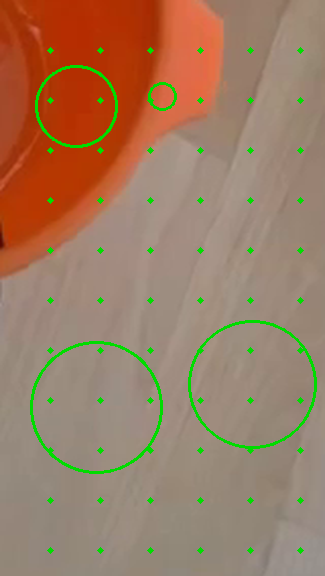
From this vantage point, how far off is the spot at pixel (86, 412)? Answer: 15.7 cm.
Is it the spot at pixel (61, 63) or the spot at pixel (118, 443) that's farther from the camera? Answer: The spot at pixel (118, 443).
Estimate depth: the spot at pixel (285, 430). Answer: 18.6 cm.
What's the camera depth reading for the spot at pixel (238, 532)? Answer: 17.7 cm.
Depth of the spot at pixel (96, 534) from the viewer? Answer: 15.7 cm.
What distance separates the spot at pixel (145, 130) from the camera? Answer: 9.8 cm.
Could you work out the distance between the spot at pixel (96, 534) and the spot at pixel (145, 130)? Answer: 10.0 cm.
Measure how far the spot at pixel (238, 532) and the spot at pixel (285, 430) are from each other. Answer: 2.8 cm.
